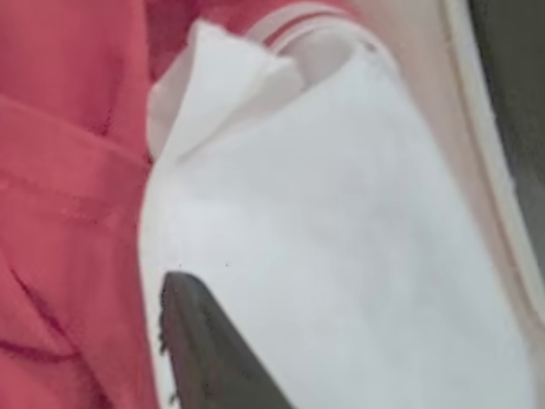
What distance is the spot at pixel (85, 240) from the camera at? approx. 13.3 centimetres
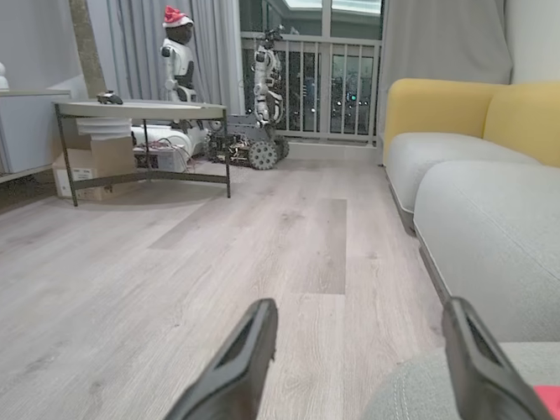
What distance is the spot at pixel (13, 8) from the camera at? approx. 250.0 centimetres
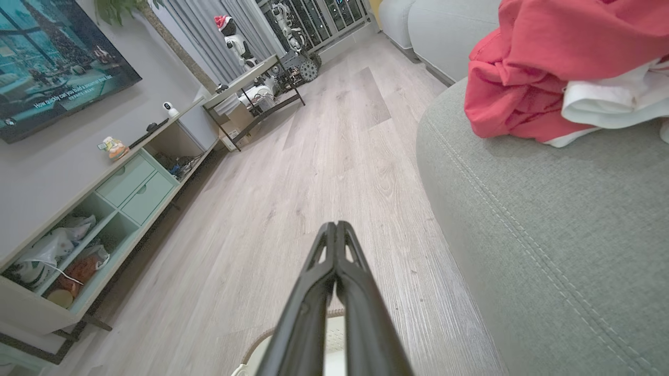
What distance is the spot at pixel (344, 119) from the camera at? approx. 163.3 centimetres
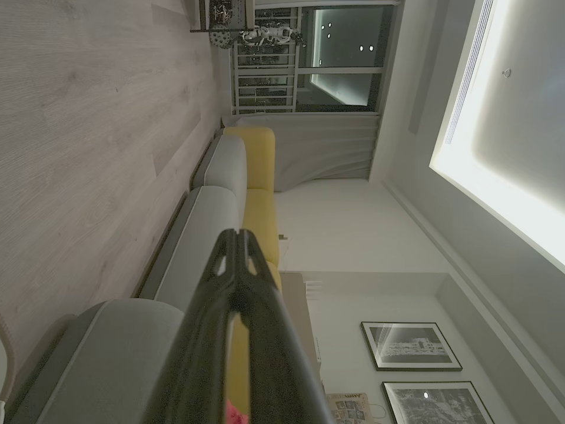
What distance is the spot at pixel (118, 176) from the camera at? approx. 95.2 centimetres
